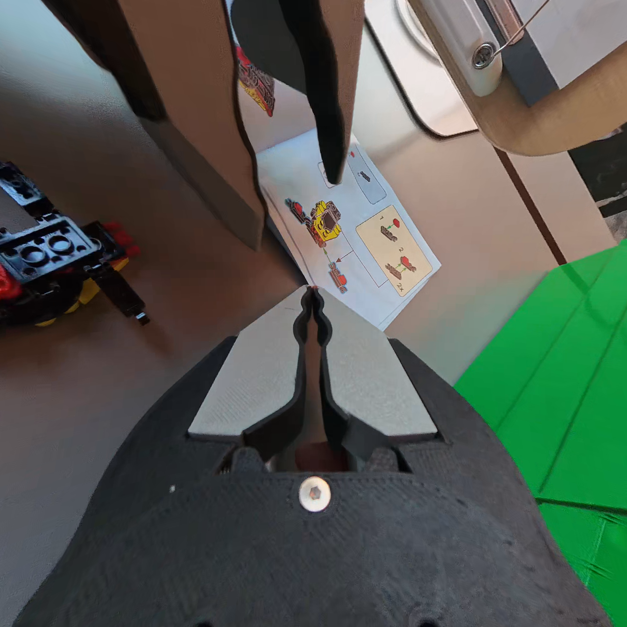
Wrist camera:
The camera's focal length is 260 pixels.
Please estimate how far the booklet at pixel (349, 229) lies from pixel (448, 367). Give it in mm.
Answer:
121
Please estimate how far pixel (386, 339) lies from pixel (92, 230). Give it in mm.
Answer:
126
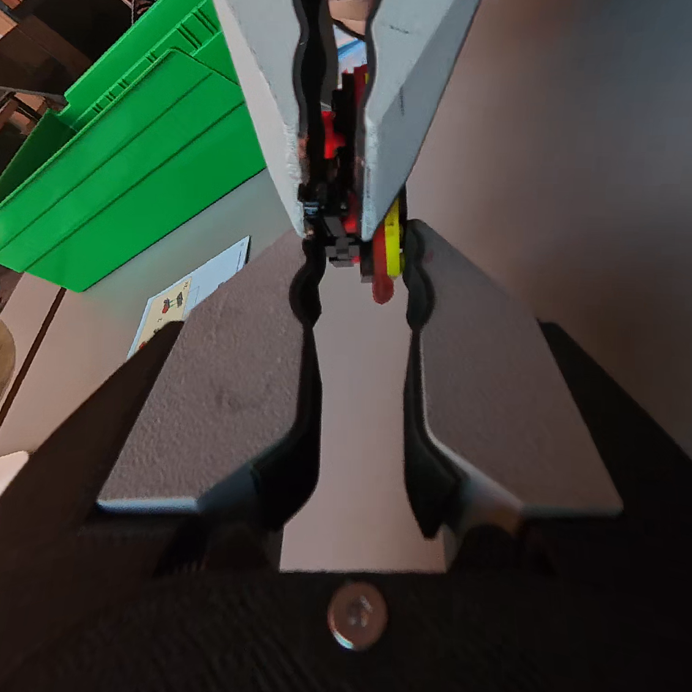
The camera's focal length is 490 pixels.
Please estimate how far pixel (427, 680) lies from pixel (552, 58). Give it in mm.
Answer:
257
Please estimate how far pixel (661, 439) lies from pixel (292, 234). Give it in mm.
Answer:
87
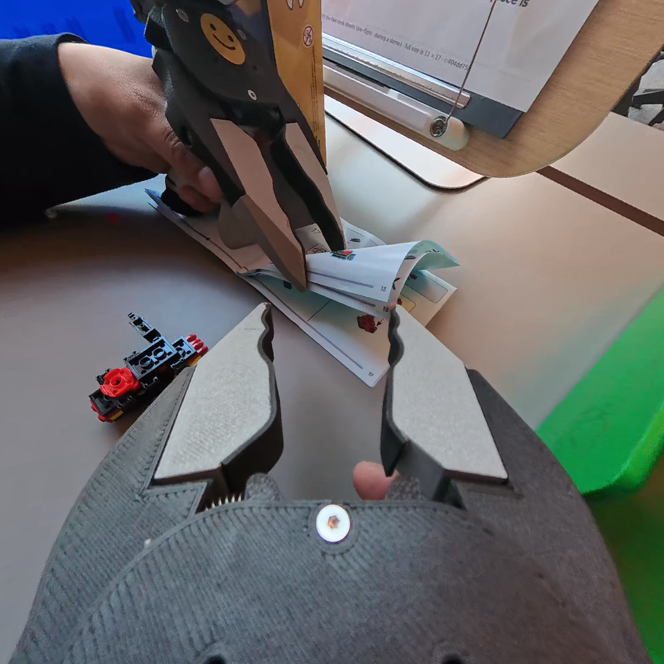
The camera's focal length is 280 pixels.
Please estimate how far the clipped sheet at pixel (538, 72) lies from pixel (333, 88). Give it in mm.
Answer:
144
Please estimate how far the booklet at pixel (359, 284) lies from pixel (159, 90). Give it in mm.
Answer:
170
